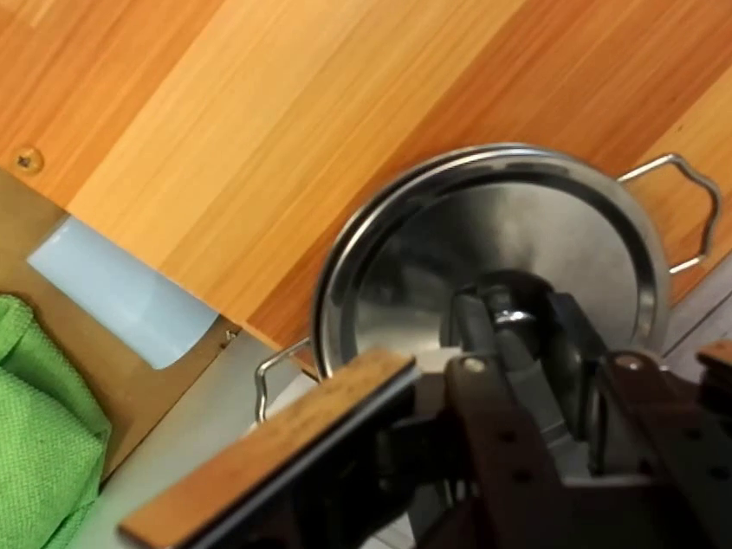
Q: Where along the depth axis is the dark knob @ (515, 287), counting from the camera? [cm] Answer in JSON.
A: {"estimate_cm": 18}
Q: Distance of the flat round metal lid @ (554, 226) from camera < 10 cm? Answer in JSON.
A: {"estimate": false}
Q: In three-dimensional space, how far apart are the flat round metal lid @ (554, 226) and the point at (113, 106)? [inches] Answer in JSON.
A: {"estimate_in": 5}
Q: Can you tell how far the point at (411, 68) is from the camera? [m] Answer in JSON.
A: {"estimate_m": 0.17}
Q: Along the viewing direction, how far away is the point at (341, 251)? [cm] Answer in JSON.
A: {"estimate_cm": 17}
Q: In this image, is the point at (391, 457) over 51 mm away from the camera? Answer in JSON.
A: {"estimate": true}
